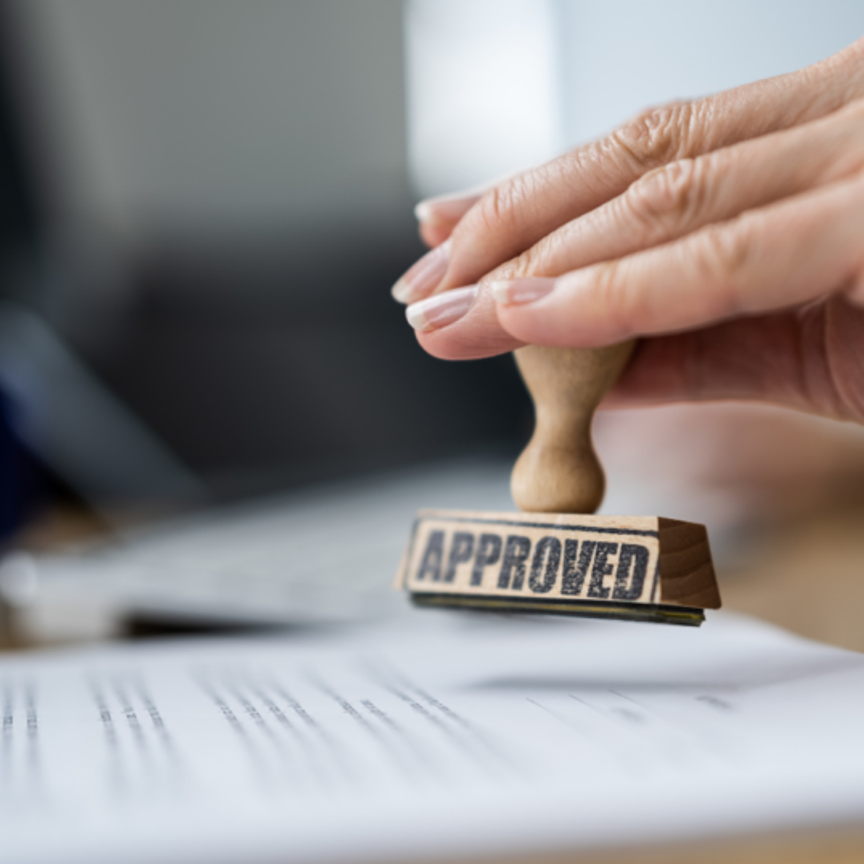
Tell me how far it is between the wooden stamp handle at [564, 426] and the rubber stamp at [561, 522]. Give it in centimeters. about 2.9 centimeters
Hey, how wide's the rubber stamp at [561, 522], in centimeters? about 5.2 centimeters
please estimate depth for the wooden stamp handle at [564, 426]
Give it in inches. about 9.4 inches
